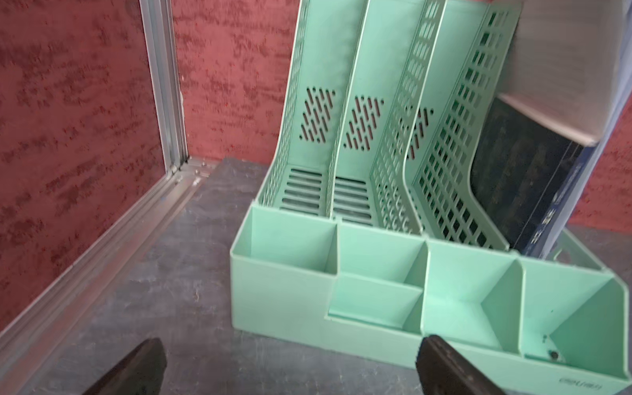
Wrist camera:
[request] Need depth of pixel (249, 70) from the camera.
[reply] around 430mm
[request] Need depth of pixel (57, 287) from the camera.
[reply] around 269mm
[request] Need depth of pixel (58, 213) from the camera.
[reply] around 278mm
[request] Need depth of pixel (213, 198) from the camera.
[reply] around 385mm
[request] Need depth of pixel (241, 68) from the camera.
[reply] around 429mm
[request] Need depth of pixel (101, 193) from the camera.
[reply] around 338mm
